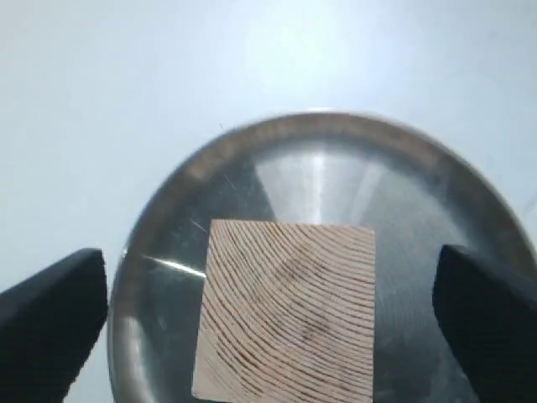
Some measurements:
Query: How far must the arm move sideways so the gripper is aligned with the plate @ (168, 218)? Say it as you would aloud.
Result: Seven centimetres left.
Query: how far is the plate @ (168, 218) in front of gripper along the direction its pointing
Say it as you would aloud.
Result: Sixteen centimetres.
